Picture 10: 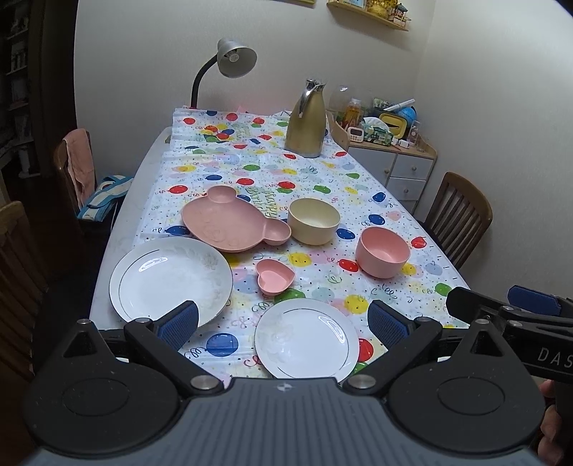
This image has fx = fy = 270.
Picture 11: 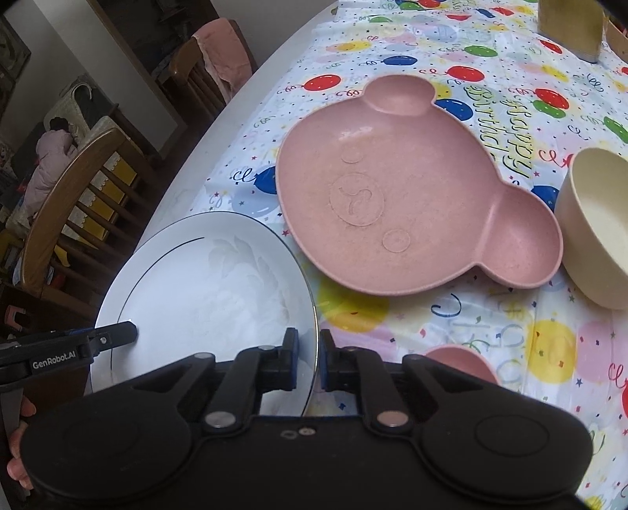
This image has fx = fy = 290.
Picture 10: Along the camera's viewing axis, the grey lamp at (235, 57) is 78.6 cm out.
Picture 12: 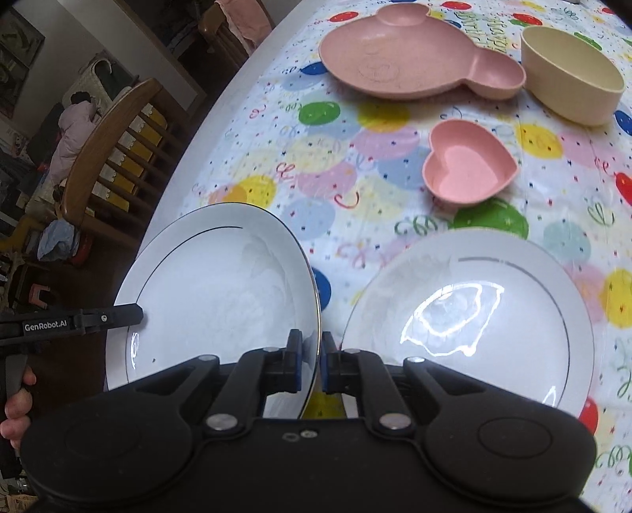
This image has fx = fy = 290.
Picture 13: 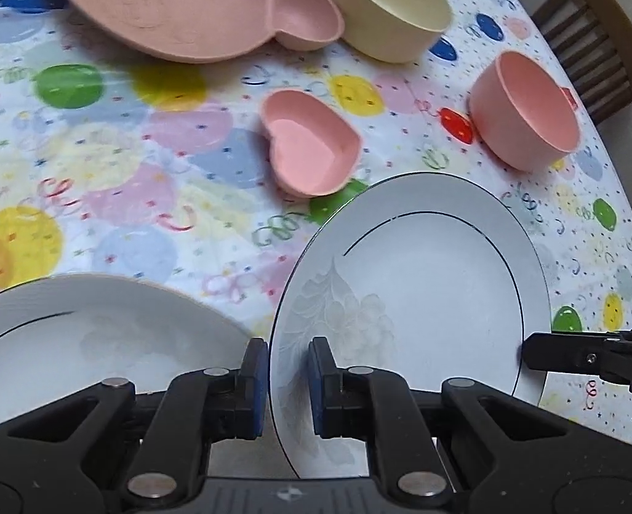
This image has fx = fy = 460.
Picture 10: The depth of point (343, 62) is 114.9 cm.
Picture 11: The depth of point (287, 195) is 21.1 cm.
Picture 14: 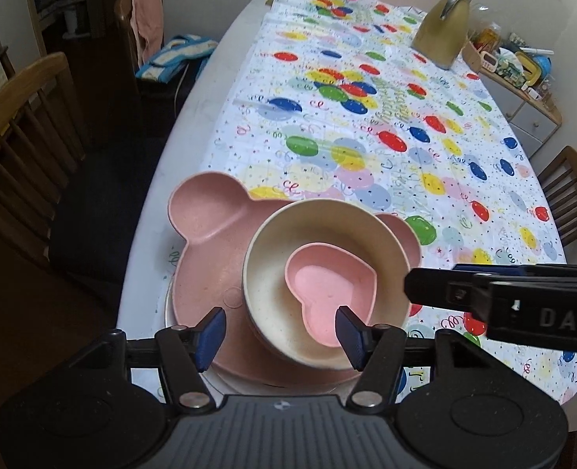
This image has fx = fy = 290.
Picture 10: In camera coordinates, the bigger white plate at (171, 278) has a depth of 43.3 cm.
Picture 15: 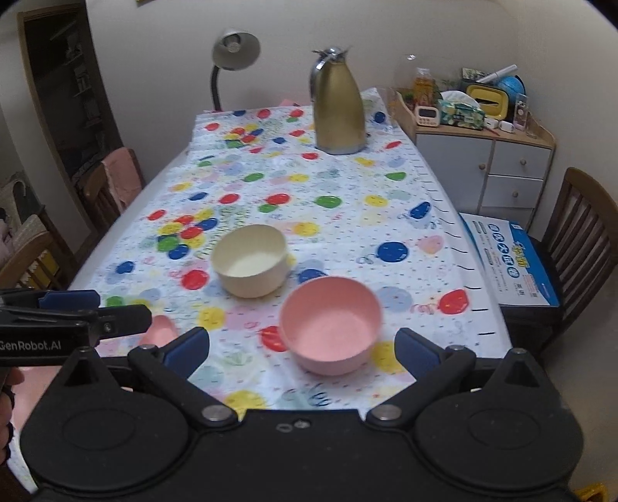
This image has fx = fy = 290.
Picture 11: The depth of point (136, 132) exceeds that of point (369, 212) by 127.3 cm.
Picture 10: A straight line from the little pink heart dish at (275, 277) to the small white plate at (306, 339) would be 13.3 cm long.
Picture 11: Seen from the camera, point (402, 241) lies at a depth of 19.5 cm.
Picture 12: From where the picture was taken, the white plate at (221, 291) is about 19.6 cm away.
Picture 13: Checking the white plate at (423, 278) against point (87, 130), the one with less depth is the white plate at (423, 278).
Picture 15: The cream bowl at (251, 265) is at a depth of 45.0 cm.
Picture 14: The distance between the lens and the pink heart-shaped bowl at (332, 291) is 21.8 cm.
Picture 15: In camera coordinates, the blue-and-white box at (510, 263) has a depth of 75.2 cm.
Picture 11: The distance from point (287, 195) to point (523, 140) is 22.7 cm.
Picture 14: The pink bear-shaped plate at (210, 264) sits 25.2 cm from the camera.
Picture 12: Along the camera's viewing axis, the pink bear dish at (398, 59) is 25.5 cm out.
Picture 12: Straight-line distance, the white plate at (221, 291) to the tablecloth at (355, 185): 12.7 cm.
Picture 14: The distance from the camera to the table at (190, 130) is 37.4 cm.
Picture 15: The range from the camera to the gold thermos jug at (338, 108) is 64.1 cm.
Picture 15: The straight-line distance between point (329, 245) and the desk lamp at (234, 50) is 66.9 cm.
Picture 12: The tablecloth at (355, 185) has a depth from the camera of 22.0 cm.
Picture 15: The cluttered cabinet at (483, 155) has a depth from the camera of 78.2 cm.
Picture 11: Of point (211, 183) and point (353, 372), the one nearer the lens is point (353, 372).
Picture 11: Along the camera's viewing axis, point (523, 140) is 20.0 cm out.
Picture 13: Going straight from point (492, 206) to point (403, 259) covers 5.9 cm.
